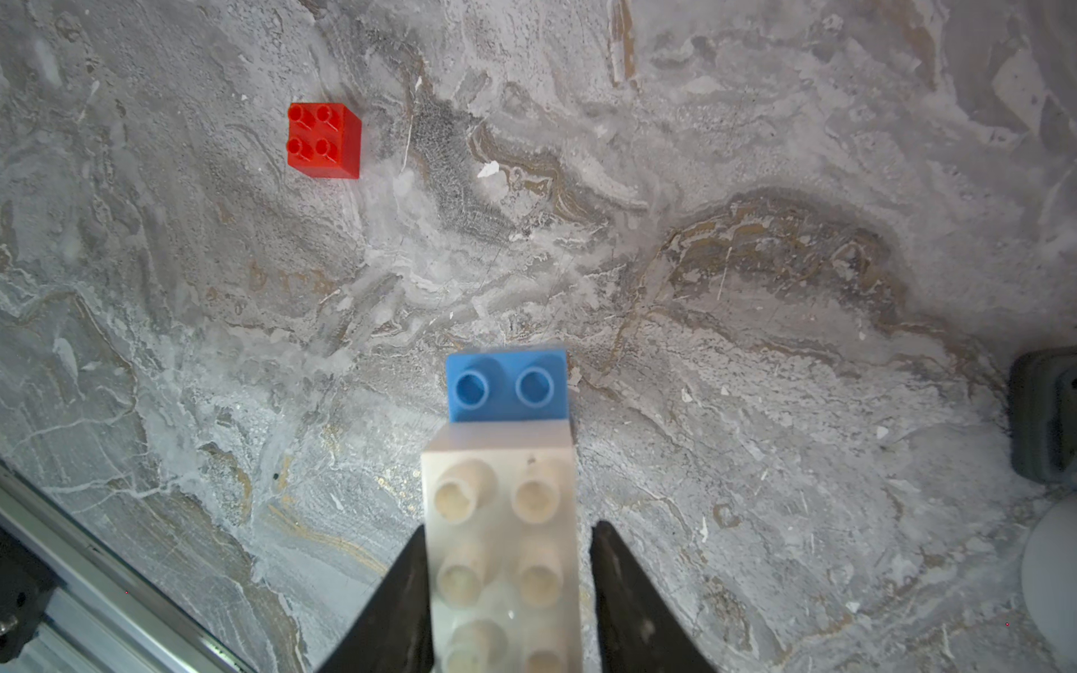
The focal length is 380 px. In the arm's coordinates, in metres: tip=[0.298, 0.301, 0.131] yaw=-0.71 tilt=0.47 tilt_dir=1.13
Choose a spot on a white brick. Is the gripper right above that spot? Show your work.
White brick: pixel (505, 543)
Where the gripper would land: (519, 546)
Gap right in the image ≈ 0.000 m
Gap up in the image ≈ 0.011 m
Image right, in the arm's axes = (cos(yaw), sin(yaw)) = (cos(-0.71), sin(-0.71)) = (0.758, -0.652)
Image up, in the arm's axes = (-sin(yaw), cos(yaw)) = (0.652, 0.758)
Move = gap right * image right + gap up * image up = 0.000 * (0.758, -0.652) + 0.011 * (0.652, 0.758) = (0.007, 0.008) m
Target = tip + move = (0.298, 0.301) + (0.007, 0.008) = (0.305, 0.309) m
Distance to move = sqrt(0.007^2 + 0.008^2) = 0.011 m
Lined up (within 0.02 m)? 0.011 < 0.02, so yes
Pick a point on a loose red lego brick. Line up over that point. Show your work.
Loose red lego brick: pixel (323, 141)
Where the gripper would land: (519, 546)
Gap right in the image ≈ -0.120 m
Gap up in the image ≈ 0.144 m
Image right, in the arm's axes = (cos(yaw), sin(yaw)) = (cos(-0.71), sin(-0.71)) = (0.758, -0.652)
Image up, in the arm's axes = (-sin(yaw), cos(yaw)) = (0.652, 0.758)
Move = gap right * image right + gap up * image up = -0.120 * (0.758, -0.652) + 0.144 * (0.652, 0.758) = (0.003, 0.187) m
Target = tip + move = (0.298, 0.301) + (0.003, 0.187) = (0.301, 0.488) m
Distance to move = sqrt(0.003^2 + 0.187^2) = 0.187 m
Lined up before the move (within 0.02 m)? 0.187 >= 0.02, so no
